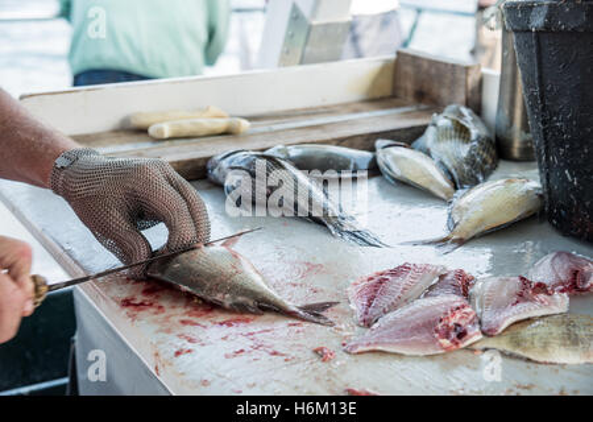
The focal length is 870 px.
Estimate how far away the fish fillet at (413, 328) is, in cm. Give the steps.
Opposite edges: (343, 347), (479, 324)
Actual span ≈ 9.9 cm
Apparent span = √((479 − 343)² + (347 − 324)²) = 138 px
Depth = focal length × actual span / apparent span = 870 × 9.9 / 138 = 62.4 cm
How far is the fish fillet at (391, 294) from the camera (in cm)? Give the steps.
Opposite edges: (355, 319), (445, 267)
Actual span ≈ 8.3 cm
Apparent span = √((445 − 355)² + (319 − 267)²) = 104 px
Depth = focal length × actual span / apparent span = 870 × 8.3 / 104 = 69.4 cm
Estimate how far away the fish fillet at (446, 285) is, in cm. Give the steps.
Opposite edges: (423, 294), (468, 295)
Actual span ≈ 3.6 cm
Apparent span = √((468 − 423)² + (295 − 294)²) = 45 px
Depth = focal length × actual span / apparent span = 870 × 3.6 / 45 = 69.6 cm
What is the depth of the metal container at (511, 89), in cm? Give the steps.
Opposite edges: (503, 26), (526, 161)
Actual span ≈ 16.9 cm
Apparent span = √((526 − 503)² + (161 − 26)²) = 137 px
Depth = focal length × actual span / apparent span = 870 × 16.9 / 137 = 107.3 cm
